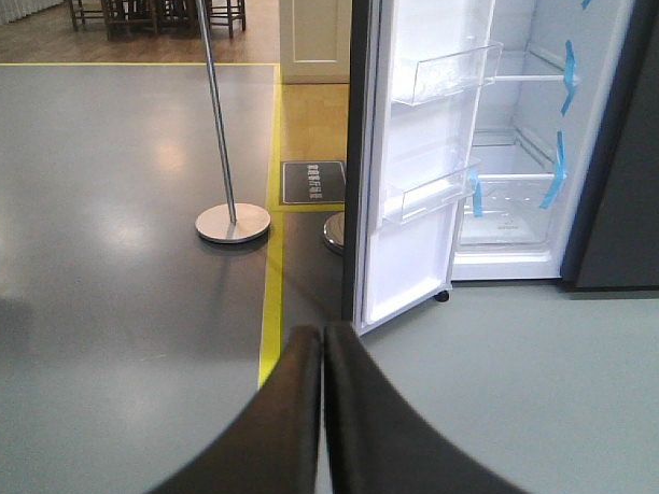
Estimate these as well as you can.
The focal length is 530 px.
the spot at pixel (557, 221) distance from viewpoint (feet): 5.2
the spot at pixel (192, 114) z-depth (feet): 10.0
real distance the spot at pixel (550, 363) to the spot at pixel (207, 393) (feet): 2.8
